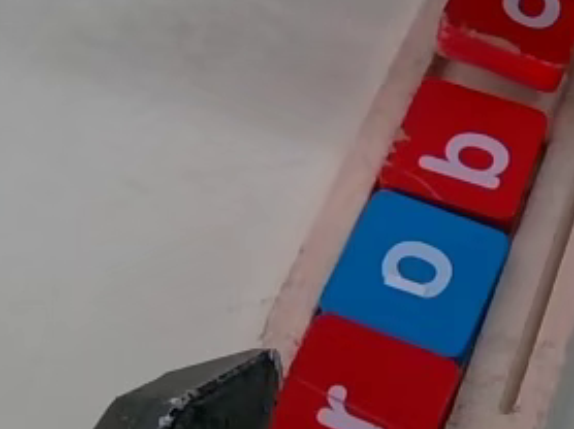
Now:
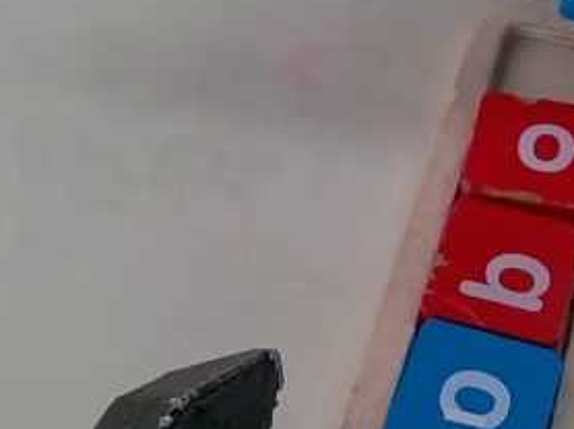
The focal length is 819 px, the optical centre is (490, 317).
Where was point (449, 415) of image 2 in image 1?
[389, 281]
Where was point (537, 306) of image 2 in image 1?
[494, 183]
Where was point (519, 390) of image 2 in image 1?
[461, 264]
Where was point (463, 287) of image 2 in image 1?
[421, 161]
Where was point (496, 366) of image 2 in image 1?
[442, 240]
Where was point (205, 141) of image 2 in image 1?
[178, 0]
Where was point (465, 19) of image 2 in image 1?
out of view
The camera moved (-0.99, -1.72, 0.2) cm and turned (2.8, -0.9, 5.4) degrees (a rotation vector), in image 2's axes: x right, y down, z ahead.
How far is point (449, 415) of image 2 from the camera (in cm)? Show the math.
Same point in image 1: (389, 281)
Lens distortion: small
With the camera's turn undone = (389, 281) rotated by (-2.8, 0.9, -5.4) degrees = (401, 330)
Shift in y = 330 − 415 = -85 px
Pixels from centre = 330 − 317 = 13 px
Depth = (focal length × move down − pixels from centre × move ahead) / shift = (819 × (-1.72) − 13 × 0.2) / (-85) = (-1408.68 − 2.6) / (-85) = -1411.28 / (-85) = 16.6 cm
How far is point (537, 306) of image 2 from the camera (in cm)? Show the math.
Same point in image 1: (494, 183)
Lens distortion: small
With the camera's turn undone = (494, 183) rotated by (-2.8, 0.9, -5.4) degrees = (496, 223)
Shift in y = 223 − 306 = -83 px
Pixels from centre = 223 − 317 = -94 px
Depth = (focal length × move down − pixels from centre × move ahead) / shift = (819 × (-1.72) − (-94) × 0.2) / (-83) = (-1408.68 − (-18.8)) / (-83) = -1389.88 / (-83) = 16.7 cm
